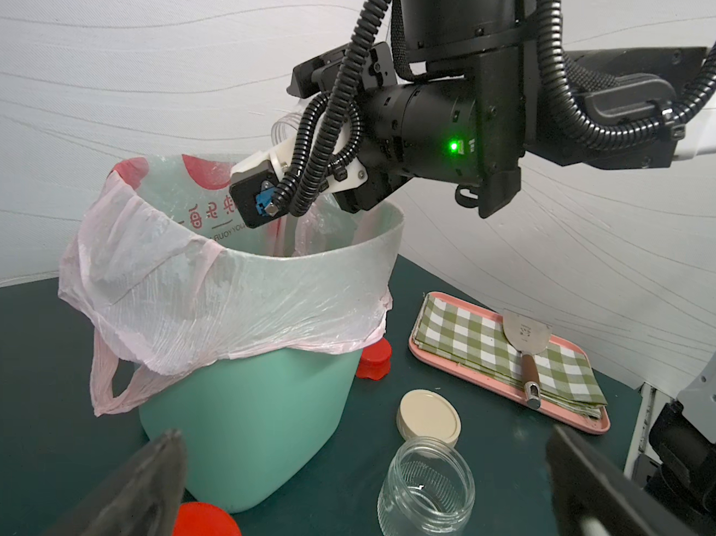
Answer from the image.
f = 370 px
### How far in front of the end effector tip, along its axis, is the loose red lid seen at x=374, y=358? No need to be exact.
about 32 cm

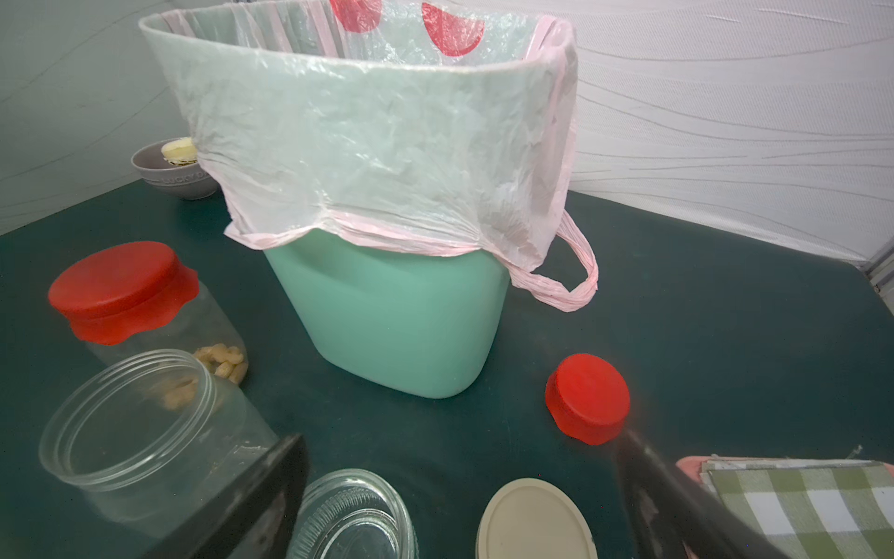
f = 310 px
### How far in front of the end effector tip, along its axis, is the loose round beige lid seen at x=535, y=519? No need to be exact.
about 7 cm

